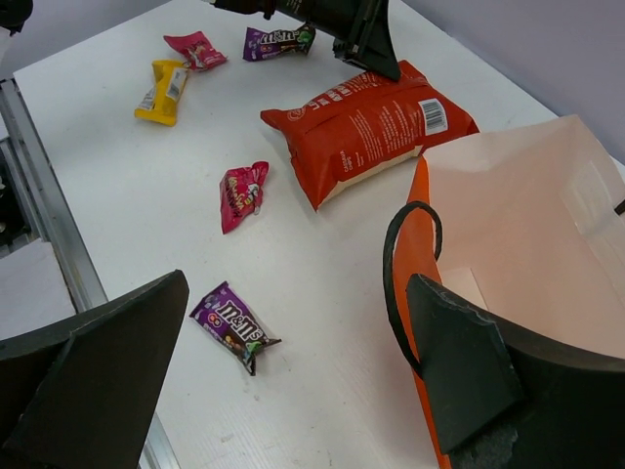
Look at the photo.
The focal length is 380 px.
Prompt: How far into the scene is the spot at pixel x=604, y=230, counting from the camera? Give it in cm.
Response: Roughly 24.3 centimetres.

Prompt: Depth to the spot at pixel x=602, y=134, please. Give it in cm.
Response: Roughly 55.3 centimetres.

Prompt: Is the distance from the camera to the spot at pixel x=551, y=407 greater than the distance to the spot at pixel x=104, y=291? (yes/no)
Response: No.

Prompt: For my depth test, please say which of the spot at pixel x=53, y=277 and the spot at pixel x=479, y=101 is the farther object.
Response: The spot at pixel x=479, y=101.

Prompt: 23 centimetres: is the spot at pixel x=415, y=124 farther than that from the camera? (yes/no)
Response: Yes.

